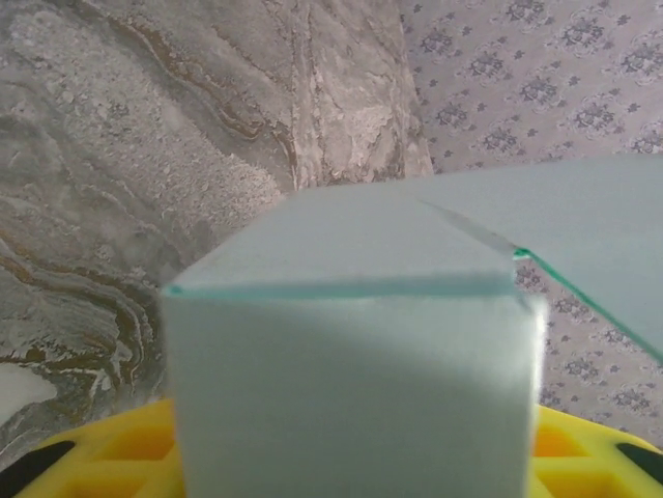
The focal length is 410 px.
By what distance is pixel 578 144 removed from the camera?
1.930ft

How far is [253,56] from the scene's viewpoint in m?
0.25

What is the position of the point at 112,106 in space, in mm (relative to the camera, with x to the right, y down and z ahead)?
(-90, -58, 162)

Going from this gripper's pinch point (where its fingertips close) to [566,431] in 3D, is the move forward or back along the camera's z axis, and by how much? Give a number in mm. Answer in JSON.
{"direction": "back", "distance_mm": 28}

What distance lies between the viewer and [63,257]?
0.14m

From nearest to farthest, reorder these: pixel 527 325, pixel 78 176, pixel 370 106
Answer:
pixel 527 325, pixel 78 176, pixel 370 106

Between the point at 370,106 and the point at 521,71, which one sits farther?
the point at 521,71

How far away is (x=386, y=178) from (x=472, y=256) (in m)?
0.39

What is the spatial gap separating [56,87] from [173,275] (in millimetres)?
82

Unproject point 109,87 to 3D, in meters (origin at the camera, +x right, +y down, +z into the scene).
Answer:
(-0.091, -0.065, 0.162)

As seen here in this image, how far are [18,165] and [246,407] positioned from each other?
0.432 ft

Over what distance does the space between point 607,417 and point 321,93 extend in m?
0.70

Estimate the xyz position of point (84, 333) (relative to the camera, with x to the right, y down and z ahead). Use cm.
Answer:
(-8.8, 2.9, 14.1)

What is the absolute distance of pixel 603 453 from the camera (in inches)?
2.32

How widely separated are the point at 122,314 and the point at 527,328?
0.496 ft

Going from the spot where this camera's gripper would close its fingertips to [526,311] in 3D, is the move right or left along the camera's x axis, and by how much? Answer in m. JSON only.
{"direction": "right", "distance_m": 0.019}

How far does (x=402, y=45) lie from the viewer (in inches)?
22.21

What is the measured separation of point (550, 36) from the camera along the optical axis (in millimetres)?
570

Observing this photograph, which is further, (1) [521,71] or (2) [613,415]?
(2) [613,415]

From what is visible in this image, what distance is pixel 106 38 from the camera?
0.538 feet

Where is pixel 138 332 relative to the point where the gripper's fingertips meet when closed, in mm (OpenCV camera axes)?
(-79, -2, 66)

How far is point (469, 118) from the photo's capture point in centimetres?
63.9

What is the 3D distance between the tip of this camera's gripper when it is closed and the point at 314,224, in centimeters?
4.4

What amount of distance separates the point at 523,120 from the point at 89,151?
613mm

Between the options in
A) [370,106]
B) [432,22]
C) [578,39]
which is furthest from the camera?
[432,22]

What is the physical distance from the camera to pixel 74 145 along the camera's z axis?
14.7 centimetres

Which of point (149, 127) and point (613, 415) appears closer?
point (149, 127)
